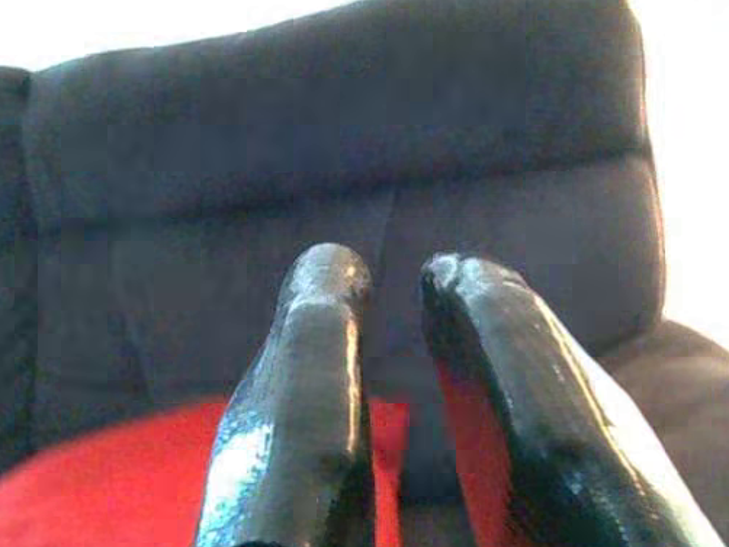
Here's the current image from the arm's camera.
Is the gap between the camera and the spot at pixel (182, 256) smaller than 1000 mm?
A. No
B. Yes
B. Yes
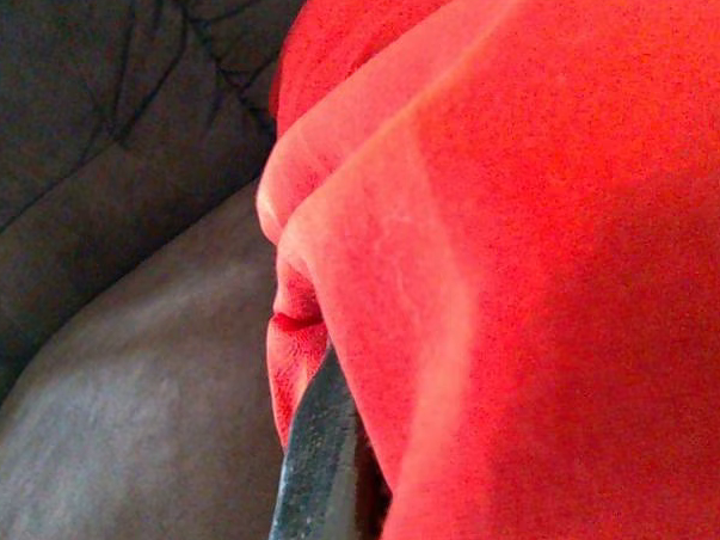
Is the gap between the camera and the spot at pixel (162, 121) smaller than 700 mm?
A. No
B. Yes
B. Yes
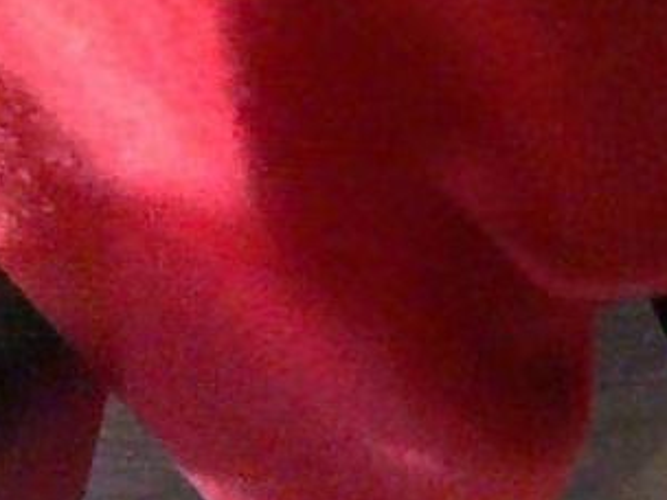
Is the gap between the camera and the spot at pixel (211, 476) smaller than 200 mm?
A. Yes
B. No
A. Yes
